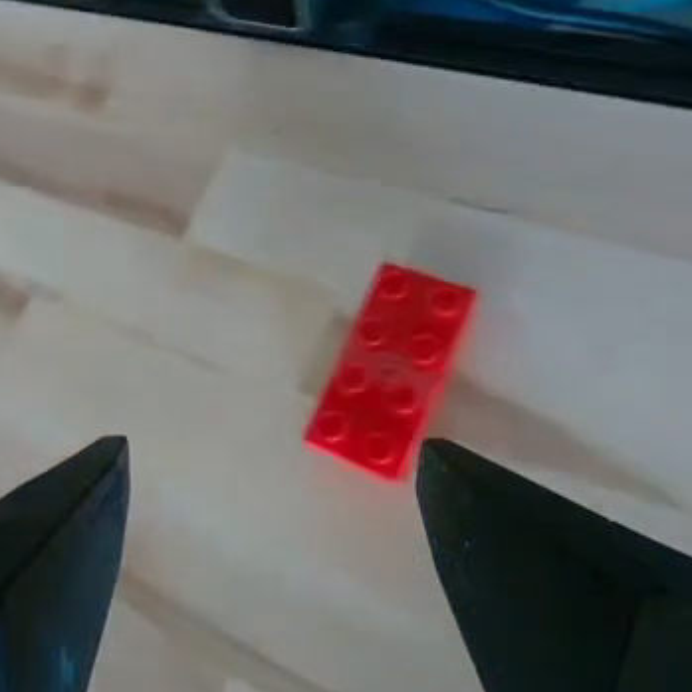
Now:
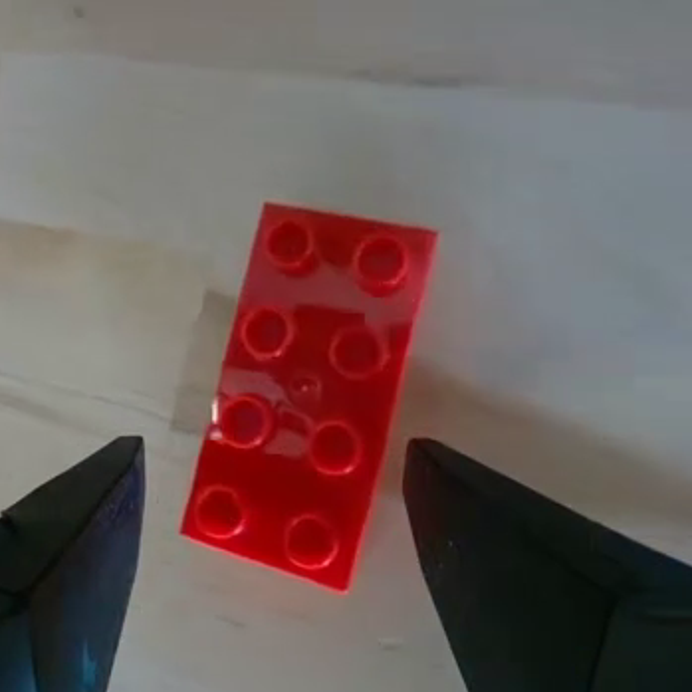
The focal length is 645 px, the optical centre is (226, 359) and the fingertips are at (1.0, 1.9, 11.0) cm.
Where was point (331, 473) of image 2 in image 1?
[400, 412]
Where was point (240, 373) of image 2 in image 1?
[352, 354]
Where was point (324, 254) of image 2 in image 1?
[412, 295]
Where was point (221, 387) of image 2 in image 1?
[338, 361]
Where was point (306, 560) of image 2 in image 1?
[376, 459]
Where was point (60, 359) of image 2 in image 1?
[231, 341]
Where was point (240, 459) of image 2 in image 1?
[347, 398]
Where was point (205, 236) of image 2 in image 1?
[335, 279]
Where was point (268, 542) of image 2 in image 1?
[355, 447]
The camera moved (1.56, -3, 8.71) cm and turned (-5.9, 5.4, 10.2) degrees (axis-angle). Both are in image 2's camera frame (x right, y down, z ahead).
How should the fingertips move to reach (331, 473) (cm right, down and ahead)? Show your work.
Match in image 1: (400, 412)
Lens distortion: small
With the camera's turn undone = (400, 412) rotated by (5.9, -5.4, -10.2) degrees = (337, 320)
Parallax in y = 320 - 473 = -153 px
Pixels from centre = 320 - 359 = -39 px
Depth = (focal length · move down - pixels from centre · move ahead) / parallax = (645 · (-3) - (-39) · 8.71) / (-153) = (-1935 - (-339.69)) / (-153) = -1595.31 / (-153) = 10.4 cm
Right of the camera = (x - centre x) · depth / focal length = (331 - 226) · 10.4 / 645 = 1.7 cm
Down from the camera = (y - centre y) · depth / focal length = (473 - 359) · 10.4 / 645 = 1.8 cm
Offset = (right, down, depth) - fingertips = (1.7, 1.8, 10.4) - (1.0, 1.9, 11.0) = (0.7, -0.1, -0.6) cm
Between the fingers? yes
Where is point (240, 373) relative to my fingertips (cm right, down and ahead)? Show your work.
Match in image 1: (352, 354)
Lens distortion: small
With the camera's turn undone = (352, 354) rotated by (5.9, -5.4, -10.2) degrees = (282, 271)
Parallax in y = 271 - 373 = -102 px
Pixels from centre = 271 - 359 = -88 px
Depth = (focal length · move down - pixels from centre · move ahead) / parallax = (645 · (-3) - (-88) · 8.71) / (-102) = (-1935 - (-766.48)) / (-102) = -1168.52 / (-102) = 11.5 cm
Right of the camera = (x - centre x) · depth / focal length = (240 - 226) · 11.5 / 645 = 0.2 cm
Down from the camera = (y - centre y) · depth / focal length = (373 - 359) · 11.5 / 645 = 0.2 cm
Offset = (right, down, depth) - fingertips = (0.2, 0.2, 11.5) - (1.0, 1.9, 11.0) = (-0.8, -1.7, 0.5) cm
Between the fingers? maybe
